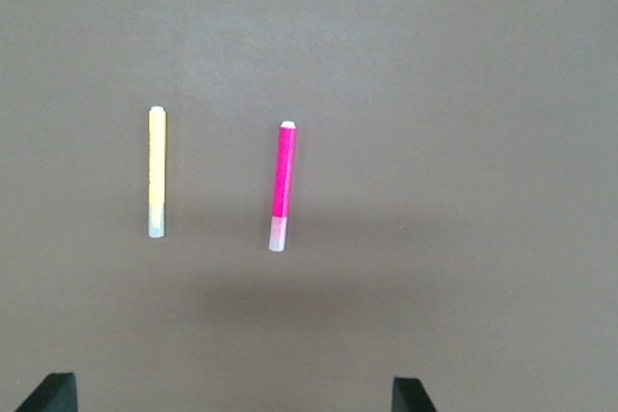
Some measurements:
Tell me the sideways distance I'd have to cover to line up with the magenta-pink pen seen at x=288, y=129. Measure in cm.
Estimate: 2.8 centimeters to the right.
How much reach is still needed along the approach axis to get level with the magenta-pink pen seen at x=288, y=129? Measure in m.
The magenta-pink pen seen at x=288, y=129 is 0.387 meters ahead.
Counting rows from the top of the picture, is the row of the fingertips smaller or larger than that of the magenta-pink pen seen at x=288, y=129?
The row number is larger for the fingertips.
